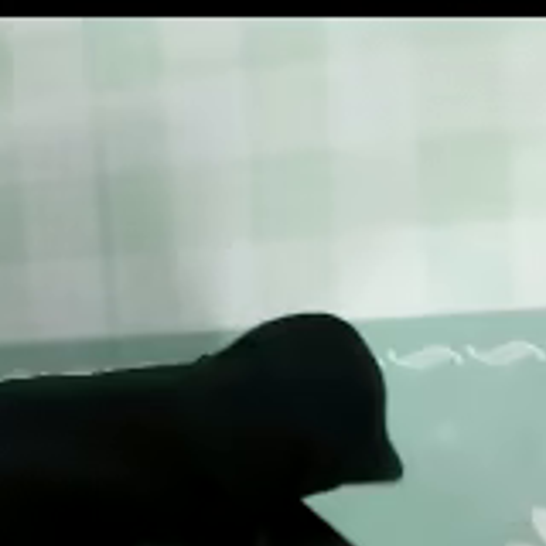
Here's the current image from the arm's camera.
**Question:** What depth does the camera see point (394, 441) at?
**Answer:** about 38.0 cm

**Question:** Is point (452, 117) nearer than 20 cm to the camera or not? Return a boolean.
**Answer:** false

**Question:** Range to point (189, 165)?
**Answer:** about 41.0 cm

